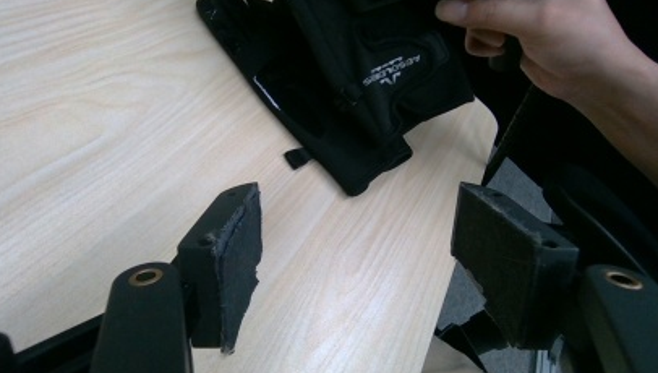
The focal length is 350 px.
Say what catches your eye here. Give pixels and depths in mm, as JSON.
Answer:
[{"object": "gloves", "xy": [365, 81], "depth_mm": 242}]

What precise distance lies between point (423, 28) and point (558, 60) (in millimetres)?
93

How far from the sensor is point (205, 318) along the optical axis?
0.235ft

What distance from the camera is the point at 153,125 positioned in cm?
20.7

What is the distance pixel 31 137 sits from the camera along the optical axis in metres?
0.173

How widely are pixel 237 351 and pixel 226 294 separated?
117 mm

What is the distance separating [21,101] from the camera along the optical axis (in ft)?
0.587

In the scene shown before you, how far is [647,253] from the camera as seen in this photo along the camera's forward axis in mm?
314

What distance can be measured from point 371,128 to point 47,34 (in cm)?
20.7

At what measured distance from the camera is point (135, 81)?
0.215m

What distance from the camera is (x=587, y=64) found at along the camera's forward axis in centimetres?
23.4

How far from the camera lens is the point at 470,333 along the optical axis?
1.583ft

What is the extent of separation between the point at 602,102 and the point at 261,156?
0.802ft

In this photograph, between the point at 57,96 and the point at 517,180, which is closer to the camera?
the point at 57,96

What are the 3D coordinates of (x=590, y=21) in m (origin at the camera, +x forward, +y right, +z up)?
(0.223, 0.167, 0.105)

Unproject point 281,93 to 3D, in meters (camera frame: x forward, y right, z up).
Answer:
(0.258, -0.035, 0.068)

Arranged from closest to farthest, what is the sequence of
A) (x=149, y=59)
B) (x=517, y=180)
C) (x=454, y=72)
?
(x=149, y=59) < (x=454, y=72) < (x=517, y=180)

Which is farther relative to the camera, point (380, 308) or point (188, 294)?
point (380, 308)
